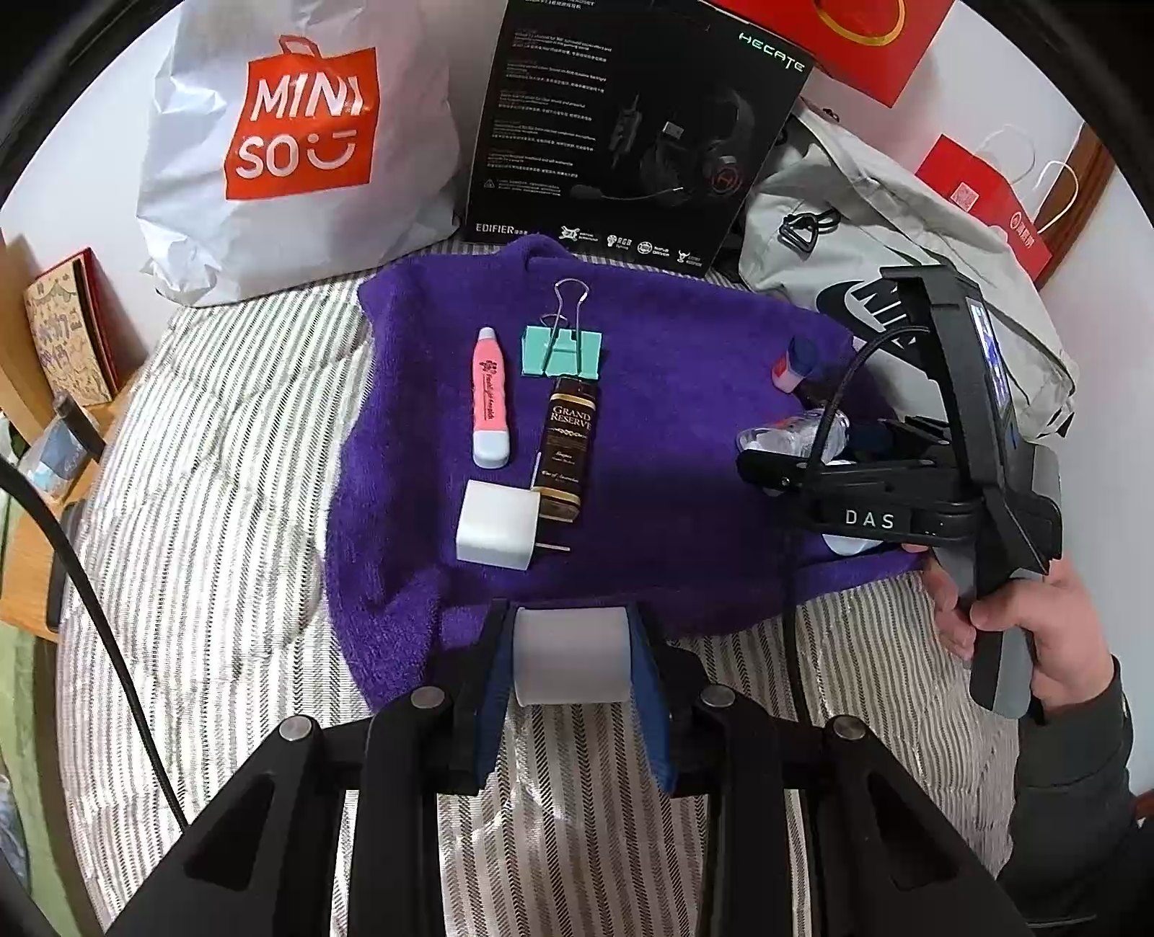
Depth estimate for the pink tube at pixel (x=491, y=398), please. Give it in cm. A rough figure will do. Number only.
20
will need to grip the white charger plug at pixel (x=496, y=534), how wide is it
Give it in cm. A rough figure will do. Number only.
3
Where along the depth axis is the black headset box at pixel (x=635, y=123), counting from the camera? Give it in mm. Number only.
216
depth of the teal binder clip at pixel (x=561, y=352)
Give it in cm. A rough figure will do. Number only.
23
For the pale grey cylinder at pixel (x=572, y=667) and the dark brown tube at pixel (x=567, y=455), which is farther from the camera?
dark brown tube
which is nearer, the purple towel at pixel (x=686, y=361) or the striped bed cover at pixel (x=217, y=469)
striped bed cover
